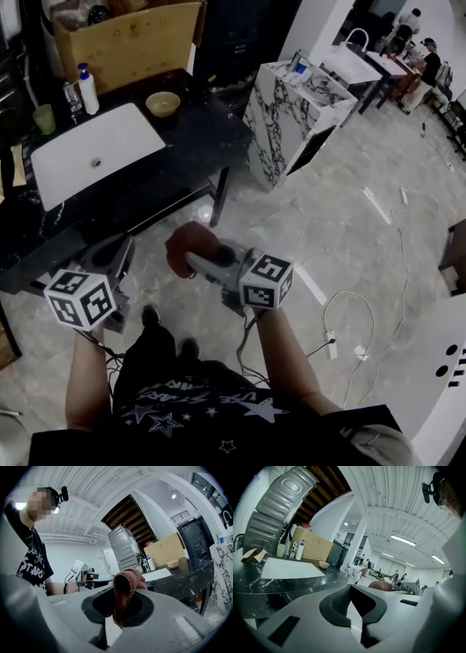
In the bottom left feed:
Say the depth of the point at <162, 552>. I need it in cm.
The point at <162, 552> sits about 61.9 cm away.
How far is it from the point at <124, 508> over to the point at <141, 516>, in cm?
Best guess: 69.8 cm.
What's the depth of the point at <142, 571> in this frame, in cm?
Maybe 74.0 cm.
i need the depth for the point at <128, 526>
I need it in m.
Depth: 2.000 m.
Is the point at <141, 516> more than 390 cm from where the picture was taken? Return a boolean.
False
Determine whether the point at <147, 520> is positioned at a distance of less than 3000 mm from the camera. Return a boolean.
True
